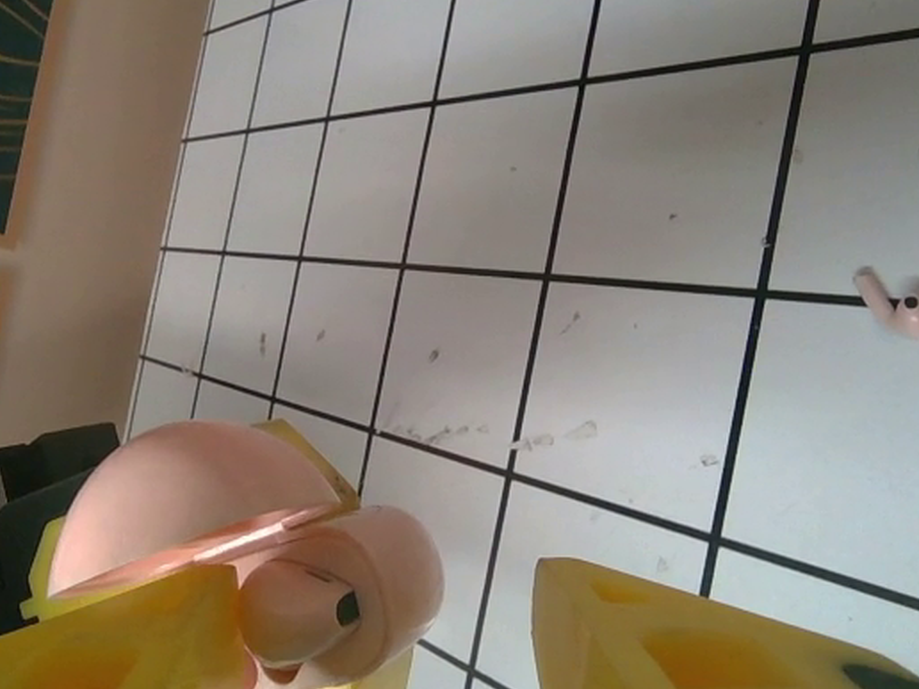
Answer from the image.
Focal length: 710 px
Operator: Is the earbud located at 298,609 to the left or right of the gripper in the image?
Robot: left
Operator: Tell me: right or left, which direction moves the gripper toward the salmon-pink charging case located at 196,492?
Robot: left
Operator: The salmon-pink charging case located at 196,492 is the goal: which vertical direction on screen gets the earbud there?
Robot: up
